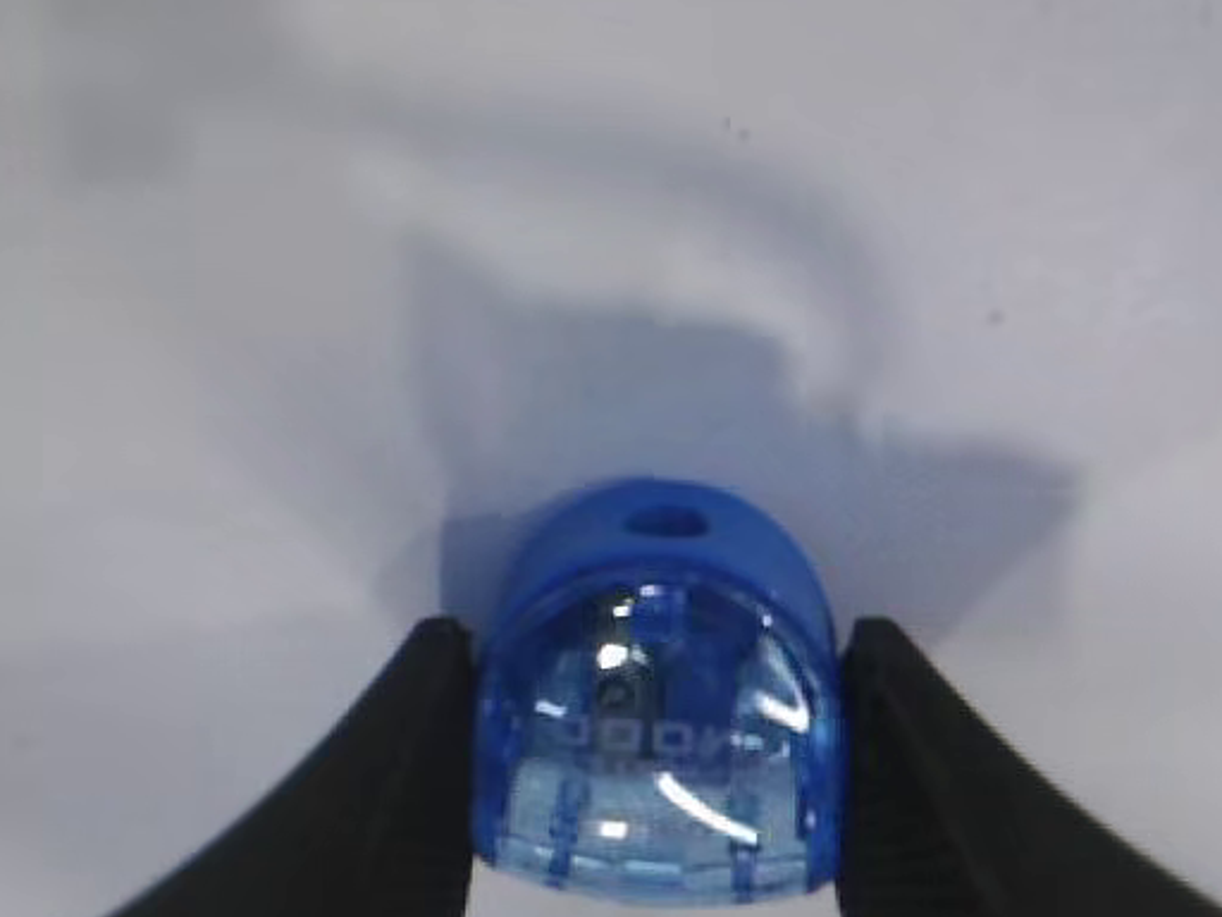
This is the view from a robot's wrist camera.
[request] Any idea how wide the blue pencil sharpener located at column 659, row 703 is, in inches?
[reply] For the blue pencil sharpener located at column 659, row 703, the width is 1.3 inches.
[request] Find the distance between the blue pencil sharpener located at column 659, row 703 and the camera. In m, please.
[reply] Relative to the camera, the blue pencil sharpener located at column 659, row 703 sits at a depth of 0.104 metres.
